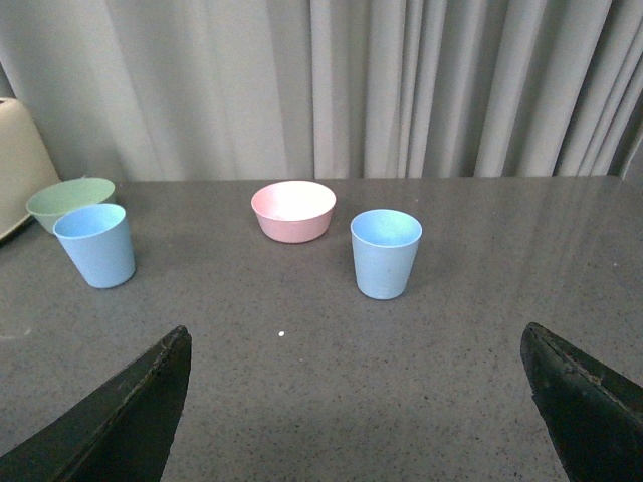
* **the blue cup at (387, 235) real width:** 67 mm.
